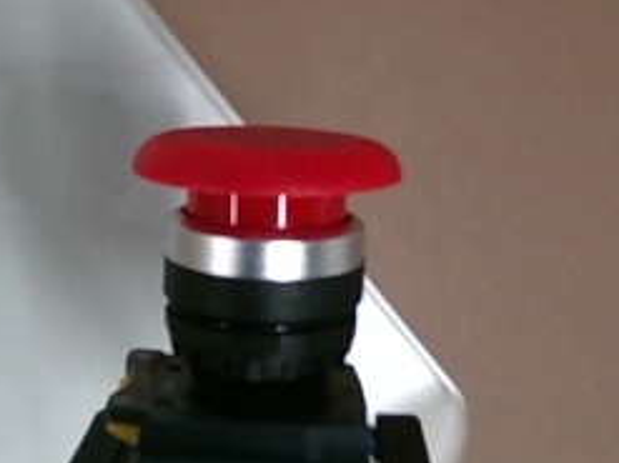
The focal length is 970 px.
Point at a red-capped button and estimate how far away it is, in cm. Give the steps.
Location: (256, 178)
Edges: (154, 181), (397, 181)
Span in pixels = 397 - 154 = 243 px
Actual span ≈ 3.6 cm
Distance = focal length * actual span / span in pixels = 970 * 3.6 / 243 = 14.4 cm
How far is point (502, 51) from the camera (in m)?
0.410
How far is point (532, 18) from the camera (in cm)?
41.1
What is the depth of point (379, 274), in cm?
40.5
